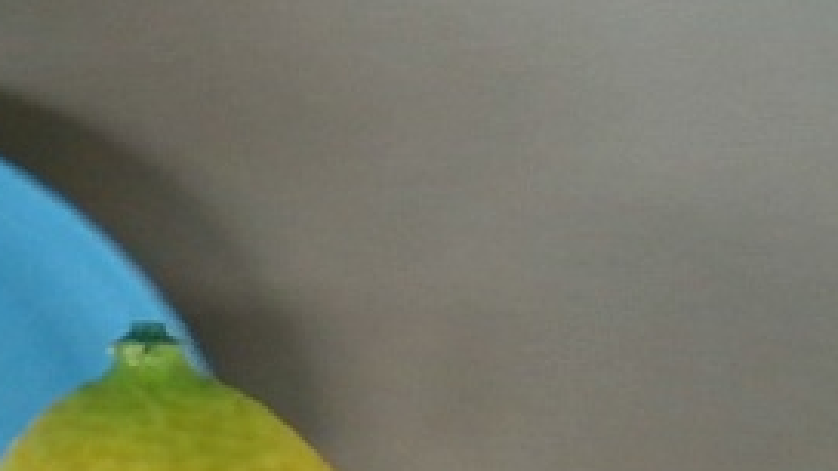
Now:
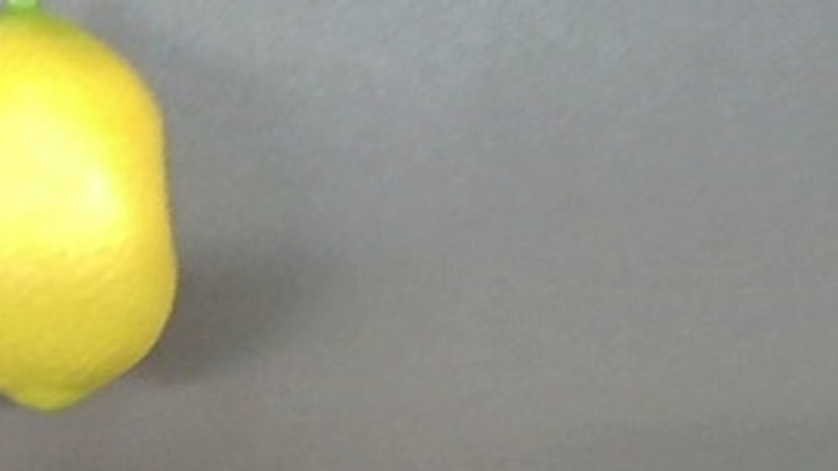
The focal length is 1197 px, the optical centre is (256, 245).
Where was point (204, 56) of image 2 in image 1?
out of view
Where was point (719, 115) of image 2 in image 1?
out of view
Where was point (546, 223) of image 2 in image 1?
out of view
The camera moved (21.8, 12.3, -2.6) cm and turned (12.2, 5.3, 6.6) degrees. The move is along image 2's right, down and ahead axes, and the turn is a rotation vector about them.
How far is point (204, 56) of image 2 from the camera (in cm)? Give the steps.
Same point in image 1: out of view, so can't triangulate
Depth by eye ≈ 29.2 cm
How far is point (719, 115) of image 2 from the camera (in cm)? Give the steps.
Same point in image 1: out of view, so can't triangulate
Depth by eye ≈ 29.9 cm
